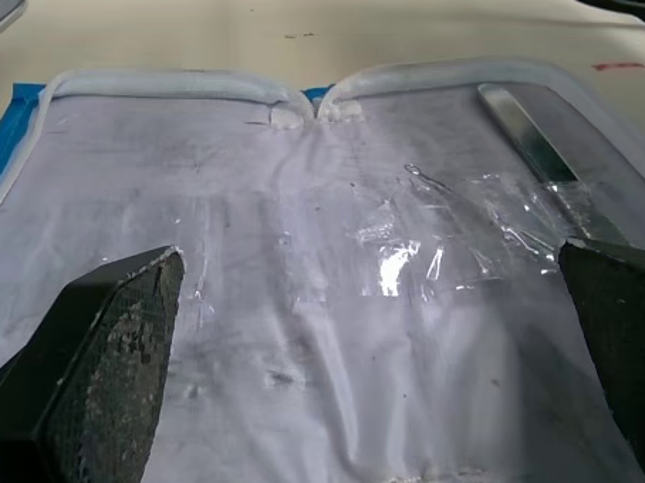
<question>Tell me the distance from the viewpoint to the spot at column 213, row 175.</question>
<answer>The camera is 5.8 in from the spot at column 213, row 175.</answer>
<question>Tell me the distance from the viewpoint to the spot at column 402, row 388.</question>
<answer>The camera is 3.9 in from the spot at column 402, row 388.</answer>
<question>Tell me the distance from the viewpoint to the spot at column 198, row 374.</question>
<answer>The camera is 4.0 in from the spot at column 198, row 374.</answer>
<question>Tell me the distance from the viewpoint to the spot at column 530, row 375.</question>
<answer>The camera is 4.0 in from the spot at column 530, row 375.</answer>
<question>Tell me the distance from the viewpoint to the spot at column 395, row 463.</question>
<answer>The camera is 3.6 in from the spot at column 395, row 463.</answer>
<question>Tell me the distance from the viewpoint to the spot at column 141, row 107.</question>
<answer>The camera is 7.1 in from the spot at column 141, row 107.</answer>
